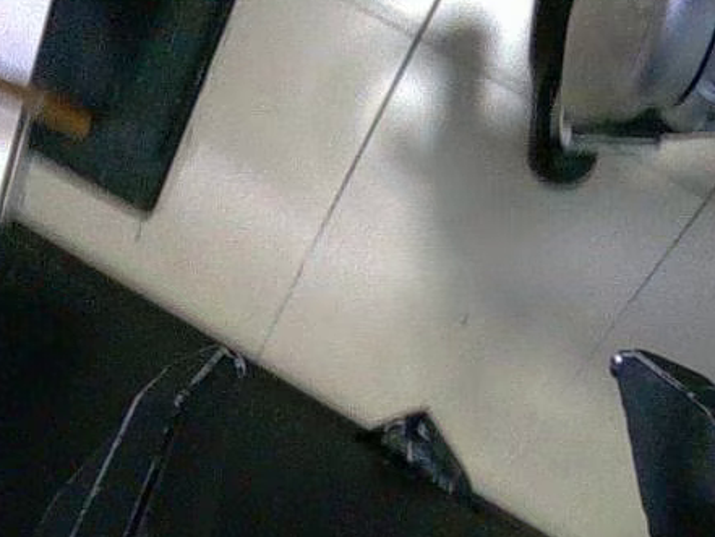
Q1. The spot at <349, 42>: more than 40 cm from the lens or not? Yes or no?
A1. Yes.

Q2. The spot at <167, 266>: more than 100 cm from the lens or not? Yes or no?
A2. No.

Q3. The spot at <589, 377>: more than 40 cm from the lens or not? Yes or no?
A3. Yes.

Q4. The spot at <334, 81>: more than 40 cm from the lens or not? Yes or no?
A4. Yes.

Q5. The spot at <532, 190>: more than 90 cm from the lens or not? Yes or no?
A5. No.

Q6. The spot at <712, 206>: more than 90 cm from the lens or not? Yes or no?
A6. No.

